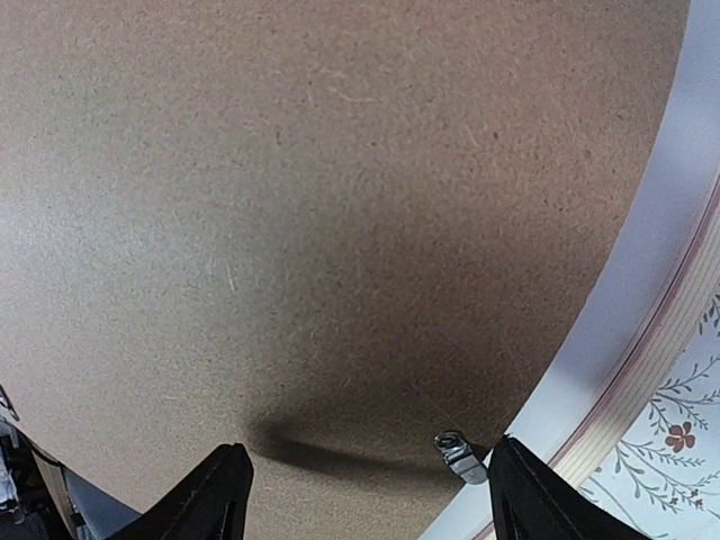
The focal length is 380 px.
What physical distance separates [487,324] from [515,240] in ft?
0.062

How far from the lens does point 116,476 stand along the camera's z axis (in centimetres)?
12.4

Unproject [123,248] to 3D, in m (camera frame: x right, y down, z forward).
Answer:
(-0.059, -0.005, 0.082)

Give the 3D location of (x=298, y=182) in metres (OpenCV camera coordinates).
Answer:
(-0.012, -0.016, 0.072)

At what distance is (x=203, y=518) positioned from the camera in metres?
0.065

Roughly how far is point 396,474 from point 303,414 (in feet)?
0.106

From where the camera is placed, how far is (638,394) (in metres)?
0.107

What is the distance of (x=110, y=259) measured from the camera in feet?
0.274

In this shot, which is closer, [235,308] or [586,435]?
[235,308]

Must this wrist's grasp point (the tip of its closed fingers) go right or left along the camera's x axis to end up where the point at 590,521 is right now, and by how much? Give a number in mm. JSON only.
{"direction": "right", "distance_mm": 40}

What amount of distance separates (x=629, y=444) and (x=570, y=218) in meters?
0.121

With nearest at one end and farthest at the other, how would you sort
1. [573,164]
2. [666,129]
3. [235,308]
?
[573,164] < [235,308] < [666,129]

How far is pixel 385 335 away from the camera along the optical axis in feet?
0.265

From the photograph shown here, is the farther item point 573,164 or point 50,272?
point 50,272

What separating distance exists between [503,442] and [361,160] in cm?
7.6

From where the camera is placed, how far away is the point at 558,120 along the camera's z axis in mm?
61

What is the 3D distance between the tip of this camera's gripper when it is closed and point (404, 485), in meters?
0.015

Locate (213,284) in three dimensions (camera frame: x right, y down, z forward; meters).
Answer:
(-0.034, 0.004, 0.082)

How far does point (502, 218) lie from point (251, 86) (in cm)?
5.4

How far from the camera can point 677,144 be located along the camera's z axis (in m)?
0.111

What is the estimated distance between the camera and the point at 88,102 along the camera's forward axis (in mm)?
70

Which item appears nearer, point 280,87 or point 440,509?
point 280,87

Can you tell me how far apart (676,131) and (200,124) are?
166 millimetres

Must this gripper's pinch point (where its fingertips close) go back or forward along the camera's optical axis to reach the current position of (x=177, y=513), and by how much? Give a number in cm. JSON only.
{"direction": "back", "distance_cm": 3.5}

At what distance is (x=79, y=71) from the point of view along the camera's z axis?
67mm

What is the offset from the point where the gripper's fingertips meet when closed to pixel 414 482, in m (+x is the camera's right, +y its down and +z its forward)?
(0.014, 0.008, 0.003)

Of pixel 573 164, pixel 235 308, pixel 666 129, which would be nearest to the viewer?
pixel 573 164
